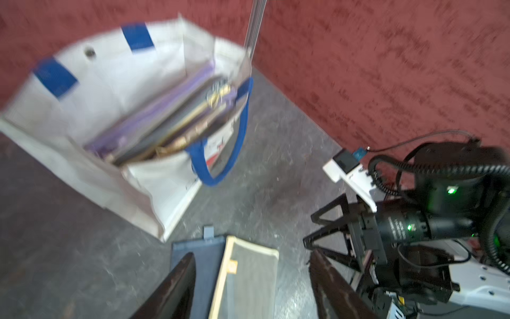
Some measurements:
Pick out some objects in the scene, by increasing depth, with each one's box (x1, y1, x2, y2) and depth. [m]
white shopping bag: [0, 18, 252, 241]; 0.245 m
purple folder: [84, 61, 214, 159]; 0.262 m
gray mesh pouch: [209, 236, 279, 319]; 0.354 m
dark blue folder: [171, 227, 226, 319]; 0.366 m

